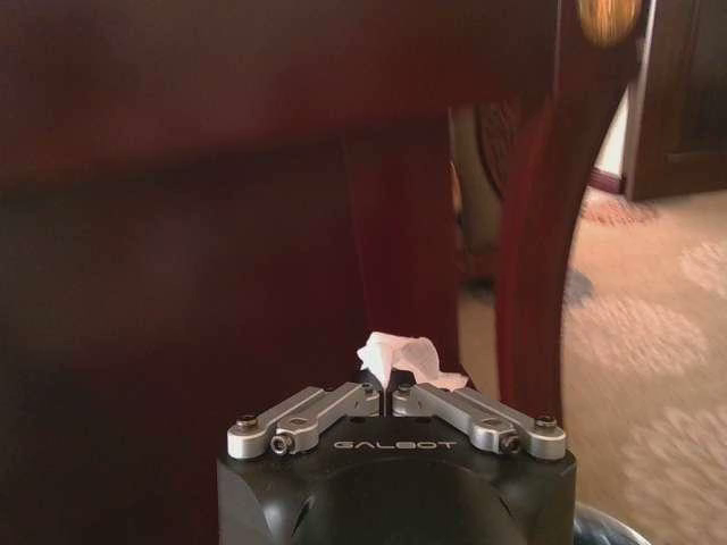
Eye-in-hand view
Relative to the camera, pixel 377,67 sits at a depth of 0.29 m.
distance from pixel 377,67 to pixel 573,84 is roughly 0.16 m
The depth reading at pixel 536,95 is 0.34 m.
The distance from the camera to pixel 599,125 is 0.37 m.
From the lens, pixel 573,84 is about 0.34 m away.
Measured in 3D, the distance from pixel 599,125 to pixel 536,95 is 0.08 m.
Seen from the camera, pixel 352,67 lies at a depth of 0.29 m.
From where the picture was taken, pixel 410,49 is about 0.29 m away.
